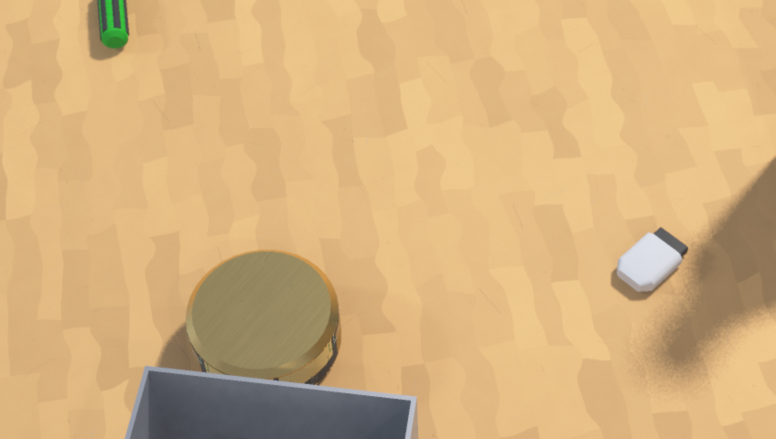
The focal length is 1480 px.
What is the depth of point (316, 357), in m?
0.80
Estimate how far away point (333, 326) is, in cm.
81.1
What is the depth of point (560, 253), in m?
0.87
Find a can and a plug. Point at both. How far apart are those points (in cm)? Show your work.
Can: pixel (264, 318), depth ≈ 81.2 cm
Plug: pixel (651, 260), depth ≈ 85.5 cm
Gap in the image plane ≈ 22.2 cm
Depth gap = 85.5 - 81.2 = 4.3 cm
Distance = √(gap in the image plane² + depth gap²) = √(22.2² + 4.3²) = 22.6 cm
